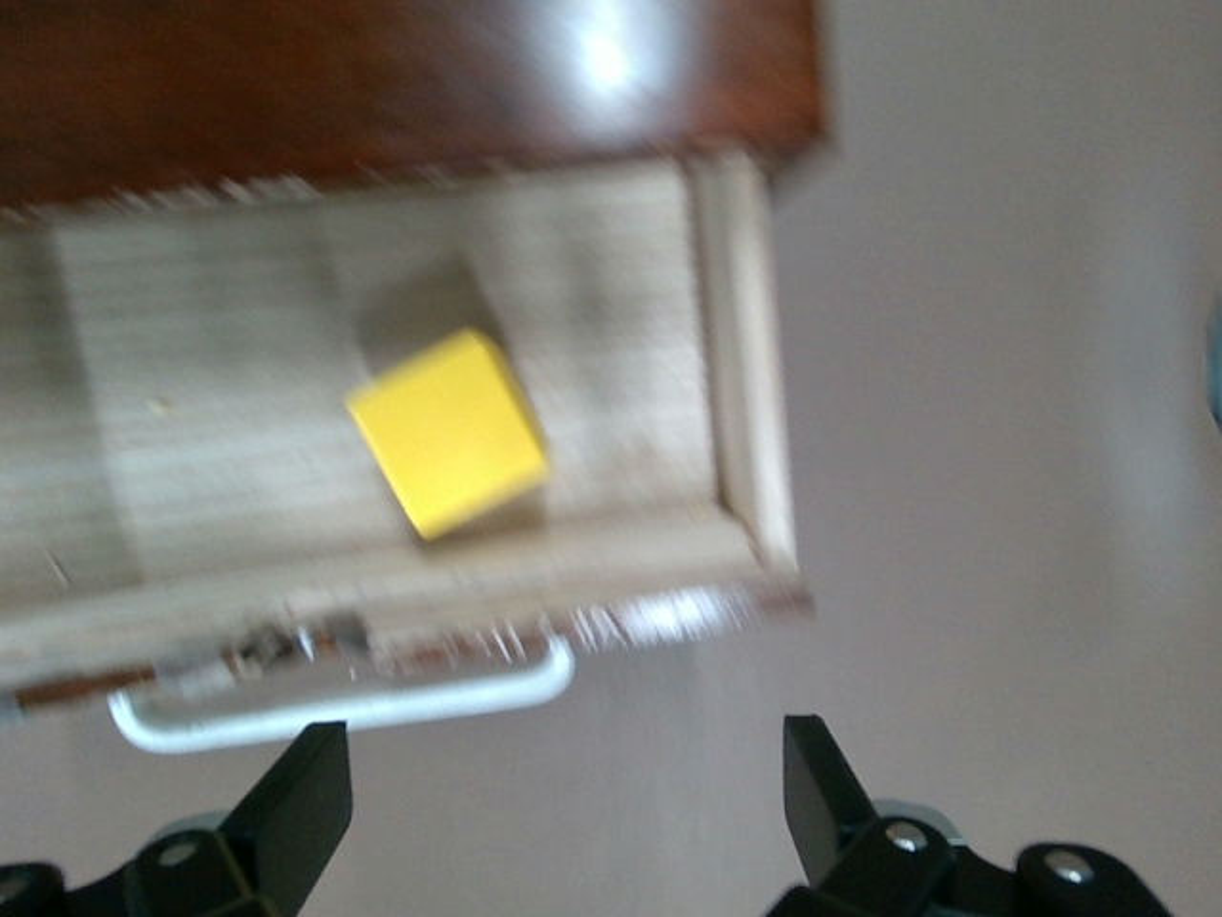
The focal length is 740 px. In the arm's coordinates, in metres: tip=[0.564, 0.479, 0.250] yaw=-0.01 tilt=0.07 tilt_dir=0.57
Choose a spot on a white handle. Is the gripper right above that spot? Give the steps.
White handle: at (392, 705)
Where the gripper would land: (565, 638)
Offset right in the image ~ -0.064 m
Offset up in the image ~ -0.036 m
Image right, in the arm's axes = (cos(yaw), sin(yaw)) = (cos(-0.01), sin(-0.01)) = (1.000, -0.010)
Image up, in the arm's axes = (-sin(yaw), cos(yaw)) = (0.010, 1.000)
Move = offset right * image right + offset up * image up = -0.064 * (1.000, -0.010) + (-0.036) * (0.010, 1.000) = (-0.064, -0.035) m
Goal = tip + move = (0.564, 0.479) + (-0.064, -0.035) = (0.500, 0.444) m
Distance to move = sqrt((-0.064)**2 + (-0.035)**2) = 0.073 m
Lined up (within 0.02 m)? 0.073 >= 0.02, so no
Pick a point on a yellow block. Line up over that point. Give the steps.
Yellow block: at (447, 425)
Where the gripper would land: (565, 638)
Offset right in the image ~ -0.038 m
Offset up in the image ~ 0.067 m
Image right, in the arm's axes = (cos(yaw), sin(yaw)) = (cos(-0.01), sin(-0.01)) = (1.000, -0.010)
Image up, in the arm's axes = (-sin(yaw), cos(yaw)) = (0.010, 1.000)
Move = offset right * image right + offset up * image up = -0.038 * (1.000, -0.010) + 0.067 * (0.010, 1.000) = (-0.037, 0.067) m
Goal = tip + move = (0.564, 0.479) + (-0.037, 0.067) = (0.527, 0.546) m
Distance to move = sqrt((-0.037)**2 + 0.067**2) = 0.077 m
Lined up before the move (within 0.02 m)? 0.077 >= 0.02, so no
